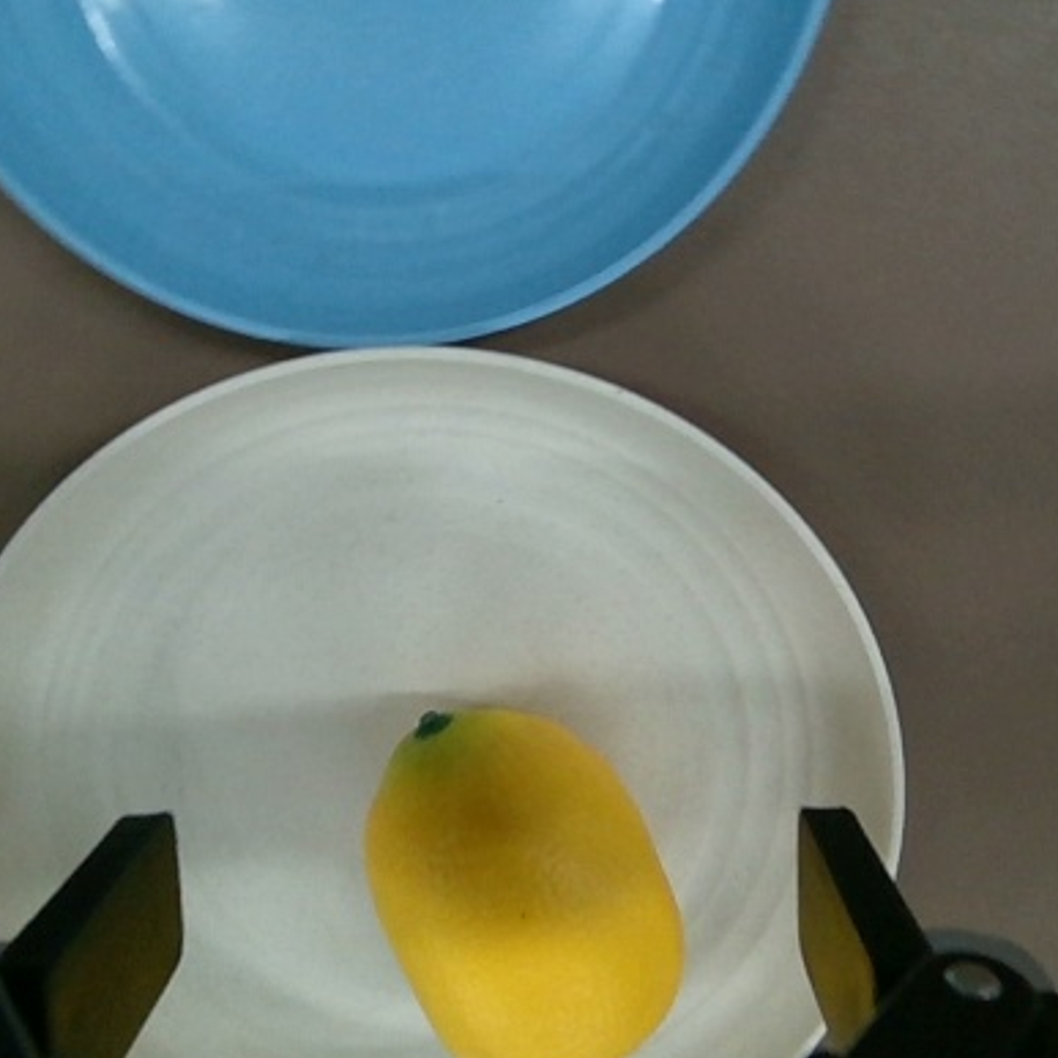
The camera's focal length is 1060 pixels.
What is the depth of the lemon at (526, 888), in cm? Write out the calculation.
Actual size ≈ 5.6 cm
Opposite edges: (397, 953), (646, 829)
Size in pixels = √((646 − 397)² + (953 − 829)²) = 278 px
Depth = focal length × actual size ÷ size in pixels = 1060 × 5.6 ÷ 278 = 21.4 cm
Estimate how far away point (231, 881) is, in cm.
26.6
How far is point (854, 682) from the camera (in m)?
0.240
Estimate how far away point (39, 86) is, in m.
0.220
